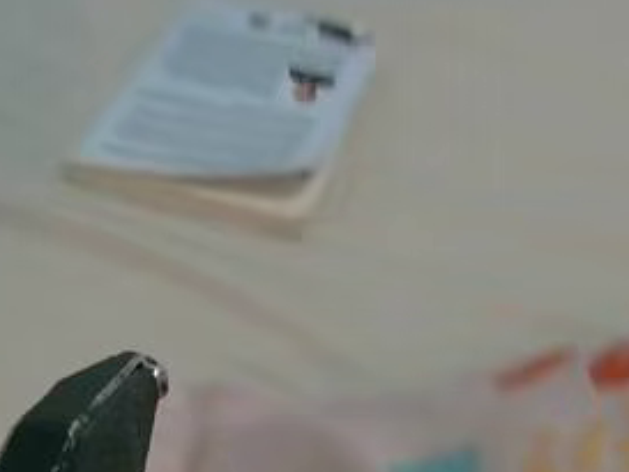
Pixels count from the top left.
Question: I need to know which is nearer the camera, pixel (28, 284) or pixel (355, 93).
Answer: pixel (28, 284)

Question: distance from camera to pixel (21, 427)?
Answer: 8.8 cm

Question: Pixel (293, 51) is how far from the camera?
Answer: 63.6 cm

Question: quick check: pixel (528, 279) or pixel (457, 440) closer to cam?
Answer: pixel (457, 440)

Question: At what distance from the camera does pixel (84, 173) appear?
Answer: 55.3 cm

